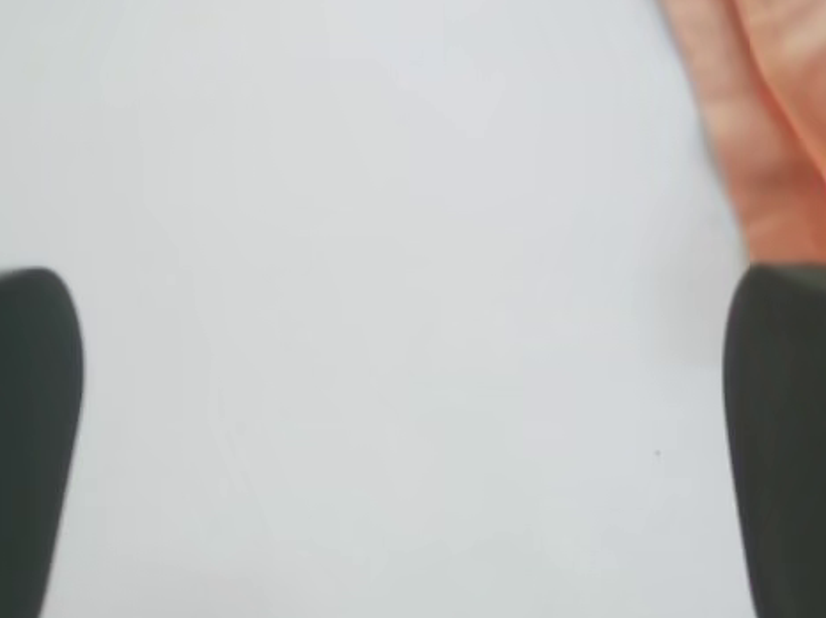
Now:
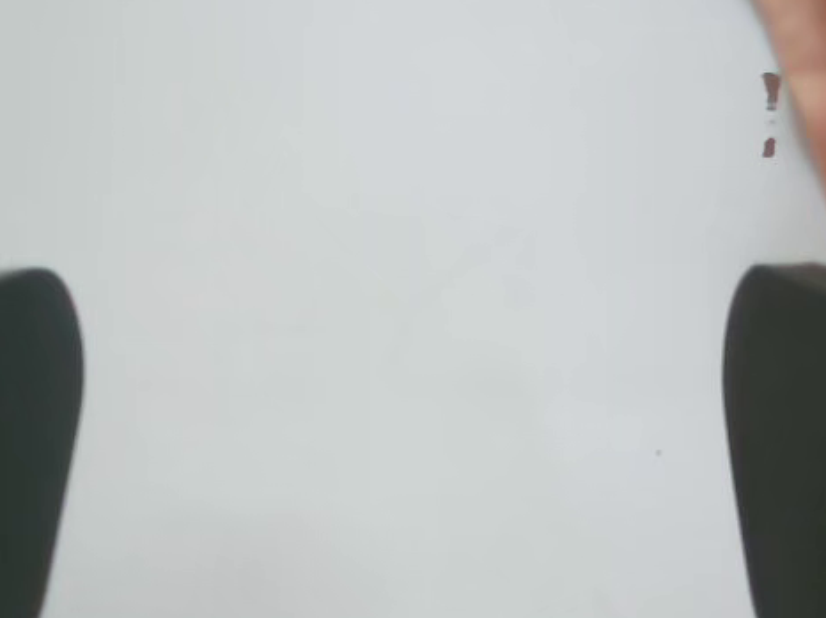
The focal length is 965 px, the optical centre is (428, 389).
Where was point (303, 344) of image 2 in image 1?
[273, 348]
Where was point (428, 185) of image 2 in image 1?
[386, 208]
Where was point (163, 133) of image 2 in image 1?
[158, 166]
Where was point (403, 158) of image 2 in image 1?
[365, 185]
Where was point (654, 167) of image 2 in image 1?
[581, 189]
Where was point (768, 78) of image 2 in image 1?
[682, 111]
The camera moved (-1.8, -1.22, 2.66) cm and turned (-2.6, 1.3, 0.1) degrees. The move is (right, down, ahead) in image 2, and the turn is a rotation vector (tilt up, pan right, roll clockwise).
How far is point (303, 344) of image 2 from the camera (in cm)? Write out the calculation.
In image 1: (273, 348)
Lens distortion: small
With the camera's turn undone = (273, 348) rotated by (2.6, -1.3, -0.1) degrees = (250, 304)
Disparity in x = 250 - 303 = -53 px
Pixels from centre = 250 - 428 = -178 px
Depth = (focal length × move right - pixels from centre × move ahead) / disparity = (965 × (-1.8) - (-178) × 2.66) / (-53) = (-1737 - (-473.48)) / (-53) = -1263.52 / (-53) = 23.8 cm
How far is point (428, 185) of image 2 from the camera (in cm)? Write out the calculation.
In image 1: (386, 208)
Lens distortion: small
With the camera's turn undone = (386, 208) rotated by (2.6, -1.3, -0.1) degrees = (363, 162)
Disparity in x = 363 - 428 = -65 px
Pixels from centre = 363 - 428 = -65 px
Depth = (focal length × move right - pixels from centre × move ahead) / disparity = (965 × (-1.8) - (-65) × 2.66) / (-65) = (-1737 - (-172.9)) / (-65) = -1564.1 / (-65) = 24.1 cm
